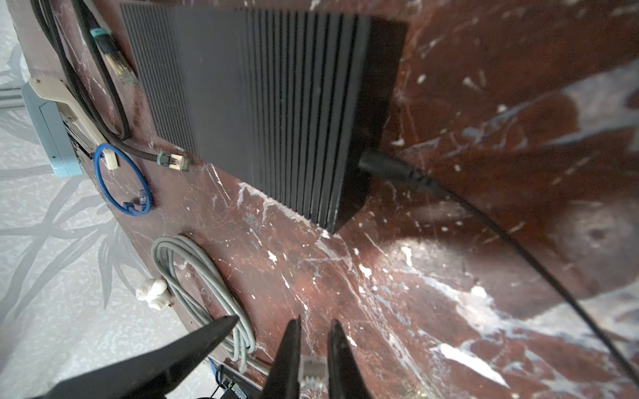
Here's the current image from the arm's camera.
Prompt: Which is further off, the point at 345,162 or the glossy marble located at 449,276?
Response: The glossy marble located at 449,276.

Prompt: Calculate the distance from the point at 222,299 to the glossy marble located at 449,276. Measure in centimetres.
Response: About 24.3 centimetres.

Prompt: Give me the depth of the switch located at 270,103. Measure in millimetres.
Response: About 83 millimetres.

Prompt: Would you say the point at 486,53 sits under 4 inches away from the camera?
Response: Yes.

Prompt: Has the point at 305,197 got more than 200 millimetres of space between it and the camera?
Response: No.

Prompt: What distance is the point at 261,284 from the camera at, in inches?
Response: About 8.4 inches.

